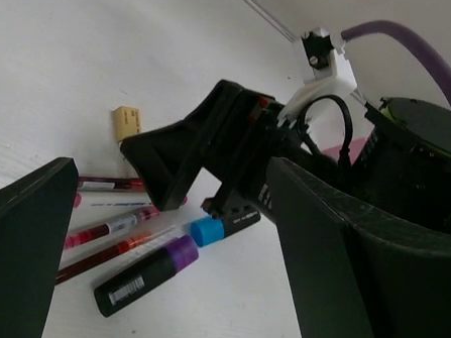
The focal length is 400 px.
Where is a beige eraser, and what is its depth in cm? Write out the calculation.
Location: (126, 116)
Edge pixels: (115, 124), (139, 122)
Span in the image = sqrt((139 - 115)^2 + (124 - 122)^2) = 24 px
Real span: about 2.3 cm
Depth = focal length * real span / span in the image = 400 * 2.3 / 24 = 38.3 cm
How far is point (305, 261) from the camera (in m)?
0.104
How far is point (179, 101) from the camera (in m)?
0.444
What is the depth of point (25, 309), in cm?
10.2
